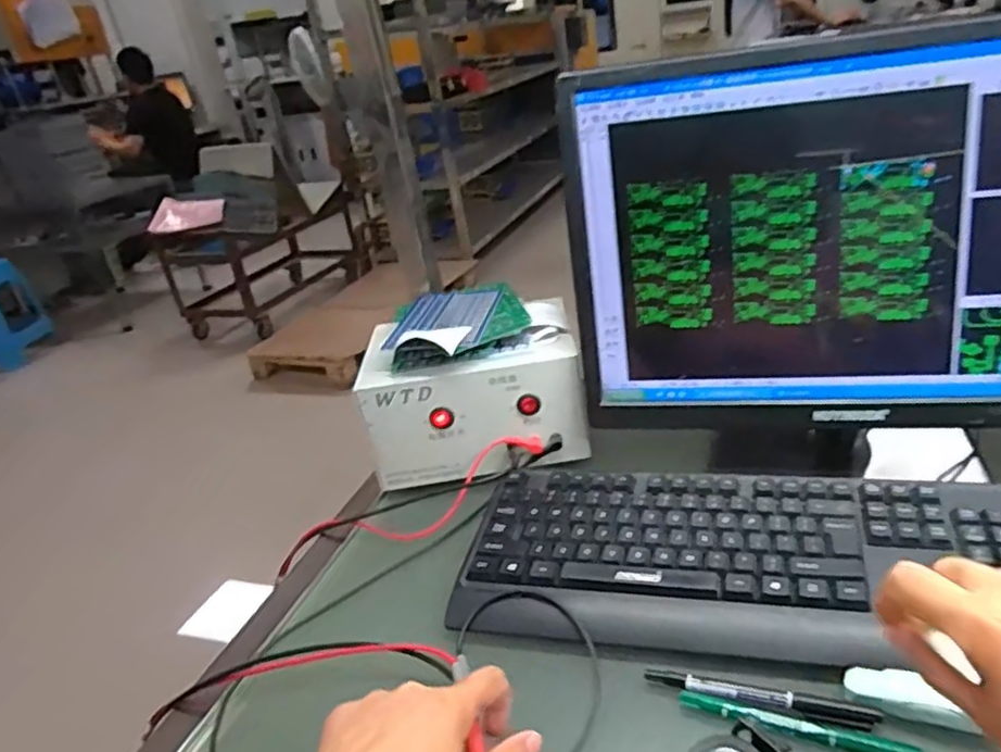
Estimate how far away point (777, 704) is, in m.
0.429
